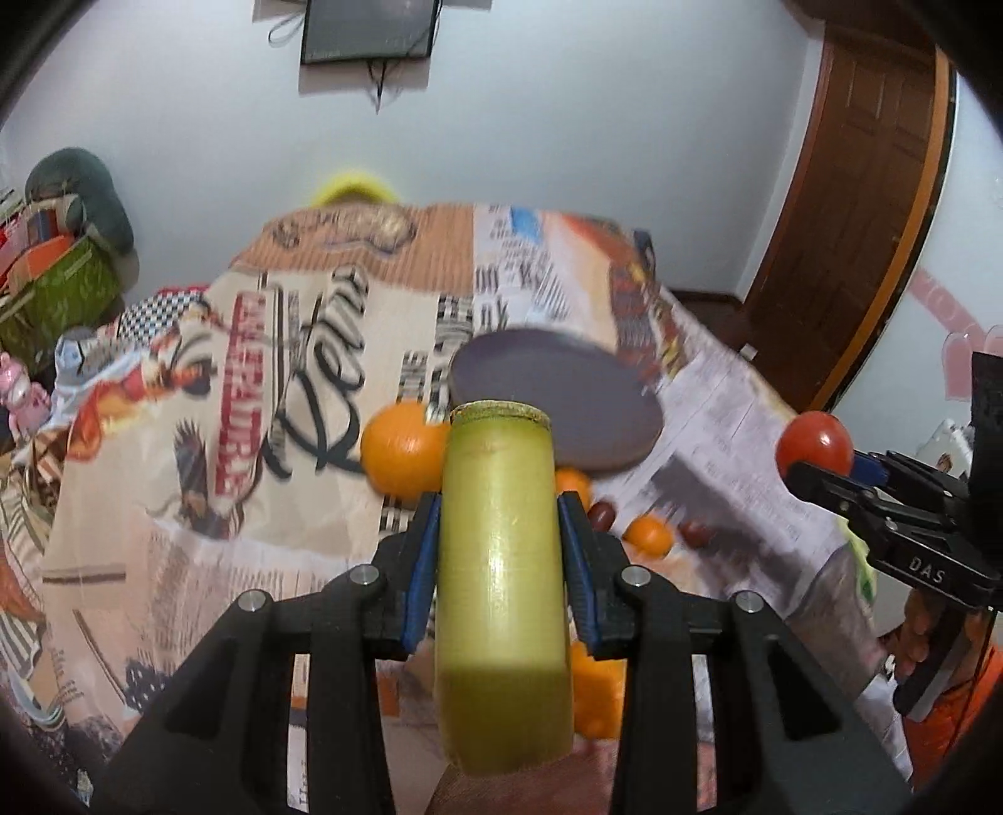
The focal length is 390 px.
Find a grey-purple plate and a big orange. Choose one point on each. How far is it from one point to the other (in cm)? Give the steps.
Grey-purple plate: pixel (603, 414), depth ≈ 33.6 cm
Big orange: pixel (402, 451), depth ≈ 22.8 cm
Difference in the image plane ≈ 15.3 cm
Depth difference = 33.6 - 22.8 = 10.8 cm
Straight-line distance = √(difference in the image plane² + depth difference²) = √(15.3² + 10.8²) = 18.7 cm
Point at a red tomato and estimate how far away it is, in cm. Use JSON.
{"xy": [816, 437], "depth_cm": 14.5}
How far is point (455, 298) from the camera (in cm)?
45.3
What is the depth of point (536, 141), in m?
1.135
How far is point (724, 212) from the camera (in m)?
1.555
